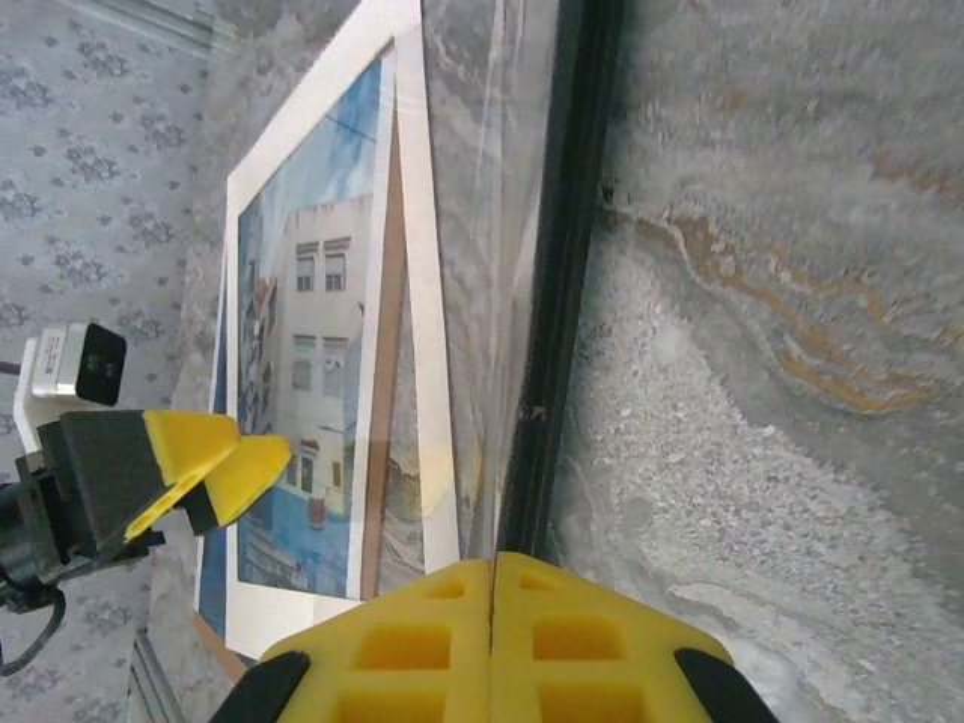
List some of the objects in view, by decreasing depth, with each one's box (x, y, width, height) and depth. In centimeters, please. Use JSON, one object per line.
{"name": "white picture mat", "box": [224, 0, 235, 658], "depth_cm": 41.5}
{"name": "building photo print", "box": [236, 62, 156, 534], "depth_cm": 39.9}

